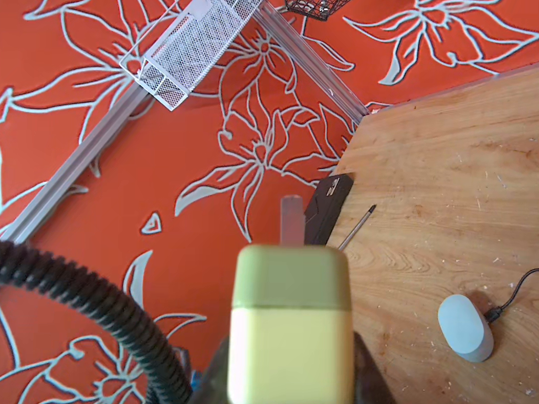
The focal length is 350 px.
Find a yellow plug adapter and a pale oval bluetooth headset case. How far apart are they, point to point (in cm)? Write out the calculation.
Yellow plug adapter: pixel (291, 337), depth ≈ 7.4 cm
Pale oval bluetooth headset case: pixel (466, 332), depth ≈ 34.4 cm
Offset in the image plane ≈ 21.3 cm
Depth offset = 34.4 - 7.4 = 27.0 cm
Straight-line distance = √(offset in the image plane² + depth offset²) = √(21.3² + 27.0²) = 34.4 cm
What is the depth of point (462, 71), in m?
0.65
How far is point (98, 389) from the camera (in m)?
0.61
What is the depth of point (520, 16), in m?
0.52
